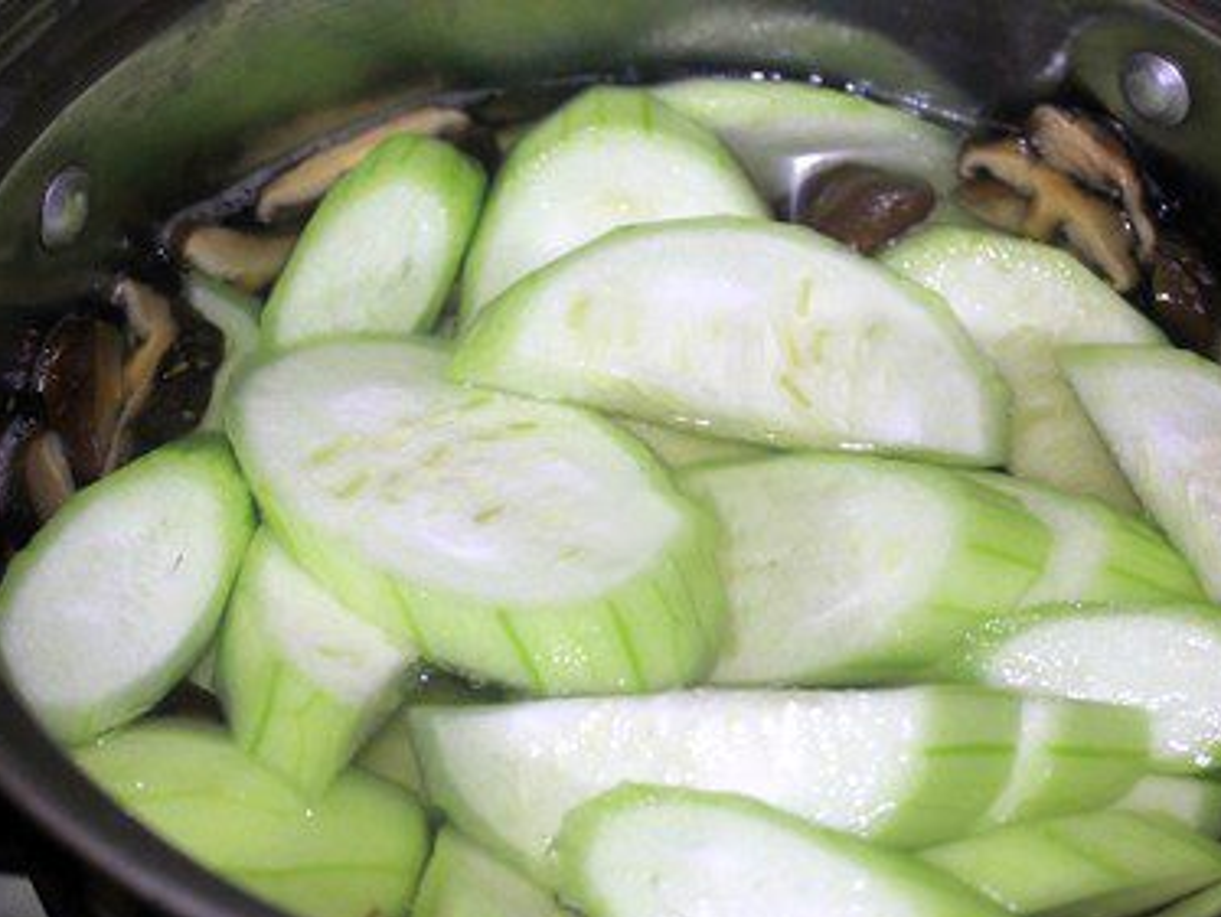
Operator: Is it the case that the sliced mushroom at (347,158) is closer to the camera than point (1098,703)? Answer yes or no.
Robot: No.
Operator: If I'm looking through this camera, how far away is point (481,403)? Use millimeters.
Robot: 376
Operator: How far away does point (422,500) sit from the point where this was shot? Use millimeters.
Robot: 360
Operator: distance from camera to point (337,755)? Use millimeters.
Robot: 350
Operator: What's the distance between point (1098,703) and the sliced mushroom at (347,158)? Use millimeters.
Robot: 142
